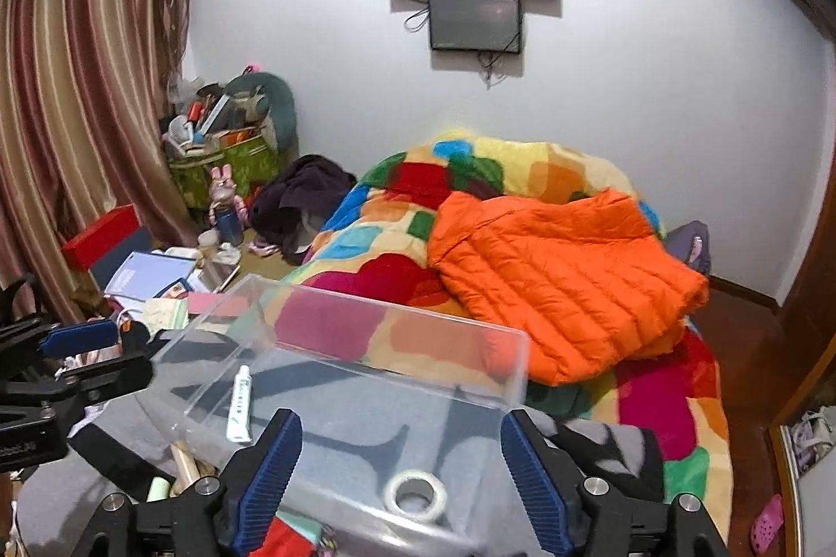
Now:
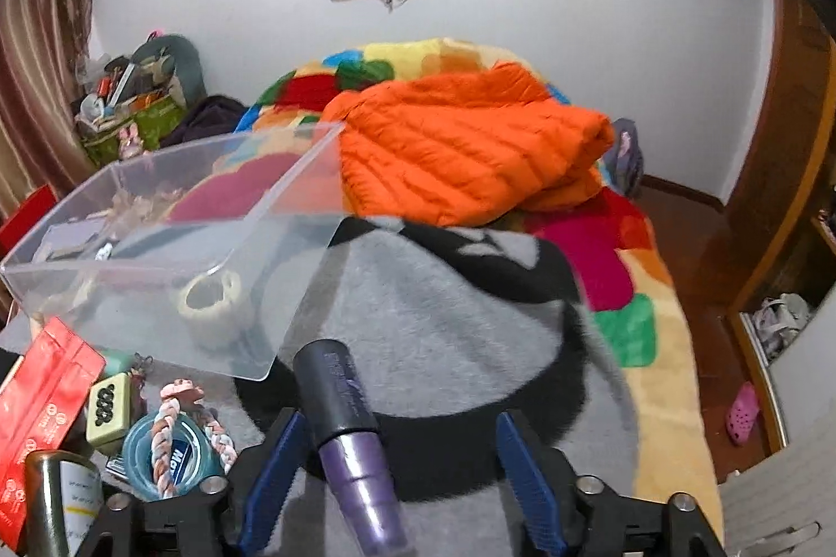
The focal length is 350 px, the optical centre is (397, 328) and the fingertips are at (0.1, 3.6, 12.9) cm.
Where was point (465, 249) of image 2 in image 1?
[601, 463]
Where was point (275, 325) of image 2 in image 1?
[458, 513]
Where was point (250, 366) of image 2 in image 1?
[445, 556]
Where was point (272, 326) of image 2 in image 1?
[456, 515]
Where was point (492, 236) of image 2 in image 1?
[614, 436]
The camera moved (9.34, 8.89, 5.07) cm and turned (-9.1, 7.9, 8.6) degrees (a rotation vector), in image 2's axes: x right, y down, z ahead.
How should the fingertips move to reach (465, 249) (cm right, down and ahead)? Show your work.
Same point in image 1: (601, 463)
Lens distortion: too large to triangulate
Depth by eye ~ 19.5 cm
Right of the camera ~ 3.9 cm
Down from the camera ~ -4.6 cm
From the fingertips = (right, down, depth) - fingertips = (3.9, -4.6, 19.5) - (0.1, 3.6, 12.9) = (3.8, -8.2, 6.6) cm
Between the fingers? no
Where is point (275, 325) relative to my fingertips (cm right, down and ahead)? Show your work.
Same point in image 1: (458, 513)
Lens distortion: too large to triangulate
Depth by eye ~ 16.2 cm
Right of the camera ~ -5.9 cm
Down from the camera ~ -0.2 cm
From the fingertips = (right, down, depth) - fingertips = (-5.9, -0.2, 16.2) - (0.1, 3.6, 12.9) = (-6.0, -3.8, 3.3) cm
Between the fingers? no
